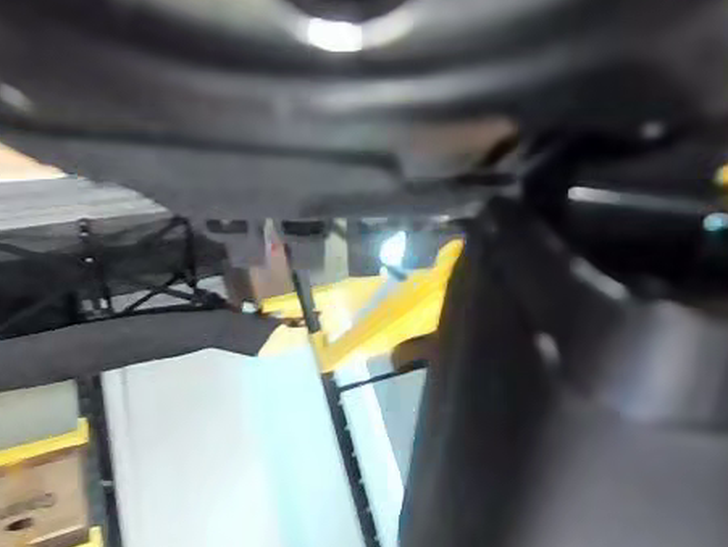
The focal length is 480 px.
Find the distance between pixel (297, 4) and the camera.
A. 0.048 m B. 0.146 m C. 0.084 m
A
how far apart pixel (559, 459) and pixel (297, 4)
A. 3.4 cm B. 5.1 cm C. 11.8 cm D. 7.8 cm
B
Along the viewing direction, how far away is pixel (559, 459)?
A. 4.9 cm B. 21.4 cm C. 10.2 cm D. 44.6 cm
A
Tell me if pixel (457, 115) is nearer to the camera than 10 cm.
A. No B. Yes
B
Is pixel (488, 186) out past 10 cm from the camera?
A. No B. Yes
A
